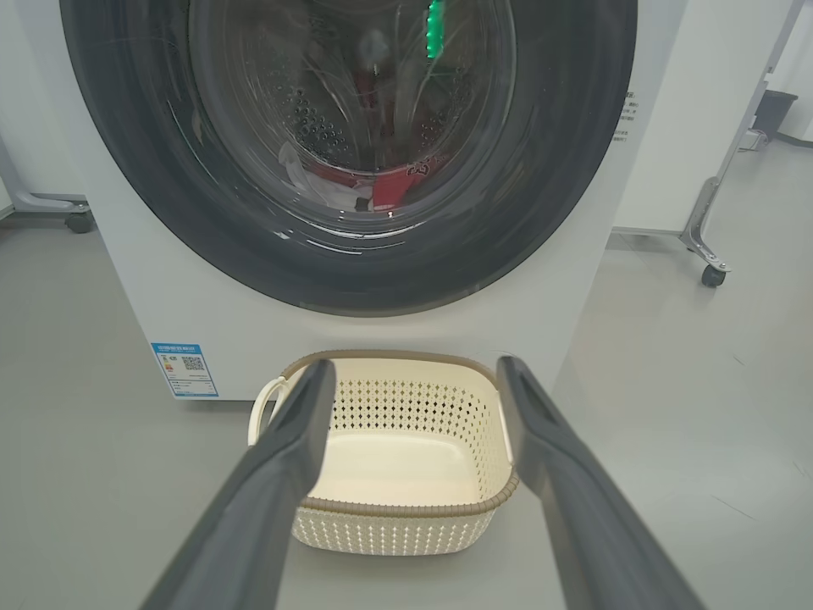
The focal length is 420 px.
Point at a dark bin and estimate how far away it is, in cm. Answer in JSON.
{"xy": [775, 104], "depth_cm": 238.4}
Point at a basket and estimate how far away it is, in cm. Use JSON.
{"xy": [417, 479], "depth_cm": 56.6}
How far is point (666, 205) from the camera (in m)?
1.098
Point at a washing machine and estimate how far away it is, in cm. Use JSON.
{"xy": [353, 158], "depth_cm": 48.5}
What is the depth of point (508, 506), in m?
0.547
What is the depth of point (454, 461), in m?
0.592
